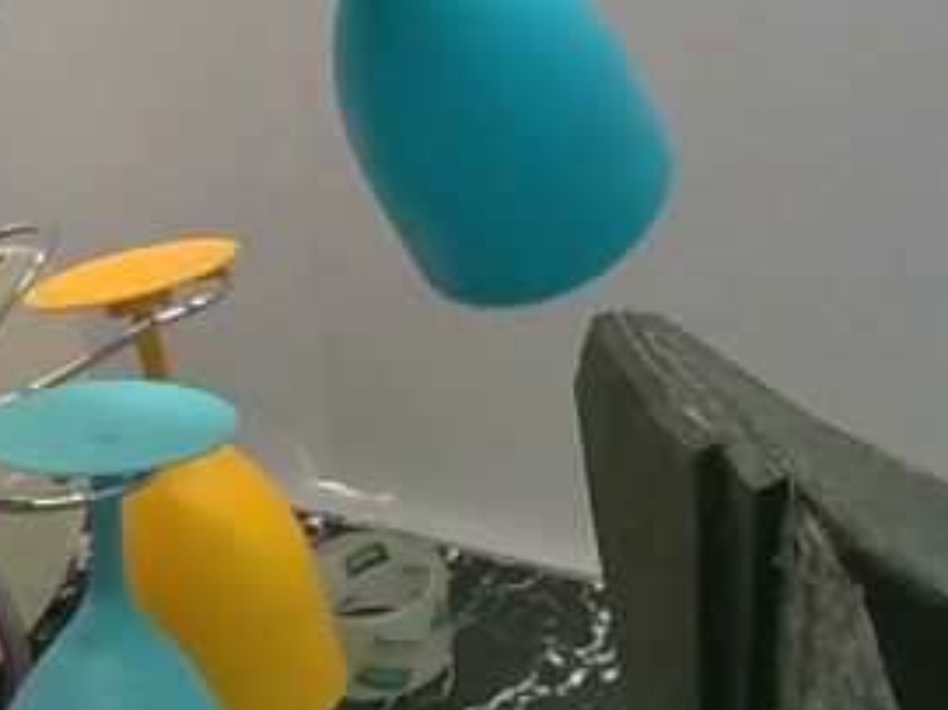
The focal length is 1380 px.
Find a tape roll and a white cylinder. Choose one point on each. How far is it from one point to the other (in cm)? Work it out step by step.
Tape roll: at (390, 610), depth ≈ 83.3 cm
White cylinder: at (33, 547), depth ≈ 83.3 cm
Gap in the image plane ≈ 22.0 cm
Depth gap = 83.3 − 83.3 = 0.0 cm
Total distance = √(gap in the image plane² + depth gap²) = √(22.0² + 0.0²) = 22.0 cm
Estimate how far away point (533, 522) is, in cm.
89.3
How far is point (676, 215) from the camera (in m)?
0.789
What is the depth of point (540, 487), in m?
0.890
